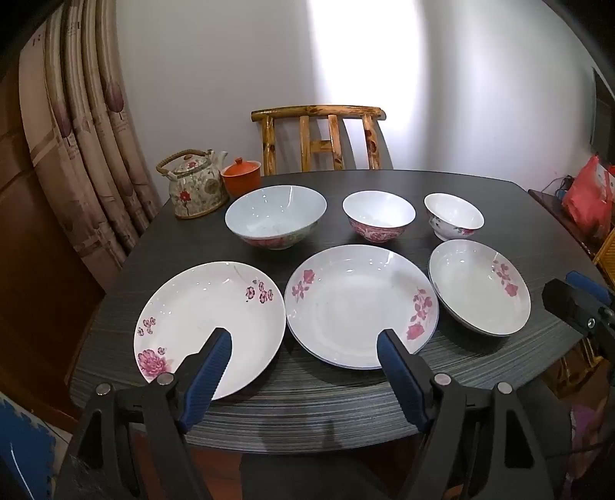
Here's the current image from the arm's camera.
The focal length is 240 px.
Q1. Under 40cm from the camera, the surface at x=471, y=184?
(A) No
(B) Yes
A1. A

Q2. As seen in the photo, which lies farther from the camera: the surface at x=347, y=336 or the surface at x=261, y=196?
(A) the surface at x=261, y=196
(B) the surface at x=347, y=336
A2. A

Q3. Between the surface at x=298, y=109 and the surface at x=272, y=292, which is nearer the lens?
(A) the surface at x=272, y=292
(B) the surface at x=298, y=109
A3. A

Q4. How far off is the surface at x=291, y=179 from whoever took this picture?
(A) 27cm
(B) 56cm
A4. B

